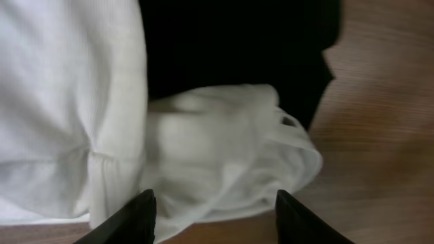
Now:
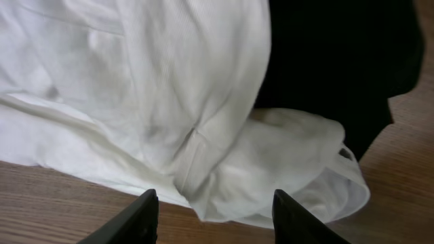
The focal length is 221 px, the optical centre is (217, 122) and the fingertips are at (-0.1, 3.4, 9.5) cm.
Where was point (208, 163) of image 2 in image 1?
[124, 181]
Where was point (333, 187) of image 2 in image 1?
[287, 158]
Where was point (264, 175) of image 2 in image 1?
[203, 172]
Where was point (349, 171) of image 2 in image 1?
[296, 139]
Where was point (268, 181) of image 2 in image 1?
[211, 176]
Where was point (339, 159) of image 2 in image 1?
[282, 129]
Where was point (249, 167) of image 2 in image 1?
[182, 168]
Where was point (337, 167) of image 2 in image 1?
[282, 137]
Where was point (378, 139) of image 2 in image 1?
[324, 97]
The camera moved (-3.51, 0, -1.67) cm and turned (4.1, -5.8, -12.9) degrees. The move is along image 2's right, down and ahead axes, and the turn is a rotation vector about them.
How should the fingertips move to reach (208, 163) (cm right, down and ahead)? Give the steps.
Match in image 1: (124, 181)
Lens distortion: small
With the camera's turn undone = (124, 181) rotated by (-4.1, 5.8, 12.9) degrees = (136, 176)
Disparity in x = 136 - 208 = -72 px
Pixels from centre = 136 - 217 = -81 px
Depth = (focal length × move right - pixels from centre × move ahead) / disparity = (221 × (-3.51) - (-81) × (-1.67)) / (-72) = (-775.71 - 135.27) / (-72) = -910.98 / (-72) = 12.7 cm
Right of the camera = (x - centre x) × depth / focal length = (208 - 217) × 12.7 / 221 = -0.5 cm
Down from the camera = (y - centre y) × depth / focal length = (163 - 122) × 12.7 / 221 = 2.4 cm
From the fingertips = (right, down, depth) - fingertips = (-0.5, 2.4, 12.7) - (-0.1, 3.4, 9.5) = (-0.4, -1.0, 3.2) cm
Would closing now pinch that exact spot? no
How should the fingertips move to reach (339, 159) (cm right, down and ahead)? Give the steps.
Match in image 1: (282, 129)
Lens distortion: small
With the camera's turn undone = (282, 129) rotated by (-4.1, 5.8, 12.9) degrees = (302, 163)
Disparity in x = 302 - 339 = -37 px
Pixels from centre = 302 - 217 = 85 px
Depth = (focal length × move right - pixels from centre × move ahead) / disparity = (221 × (-3.51) - 85 × (-1.67)) / (-37) = (-775.71 - (-141.95)) / (-37) = -633.76 / (-37) = 17.1 cm
Right of the camera = (x - centre x) × depth / focal length = (339 - 217) × 17.1 / 221 = 9.4 cm
Down from the camera = (y - centre y) × depth / focal length = (159 - 122) × 17.1 / 221 = 2.9 cm
From the fingertips = (right, down, depth) - fingertips = (9.4, 2.9, 17.1) - (-0.1, 3.4, 9.5) = (9.5, -0.5, 7.6) cm
Would closing now pinch that exact spot? no
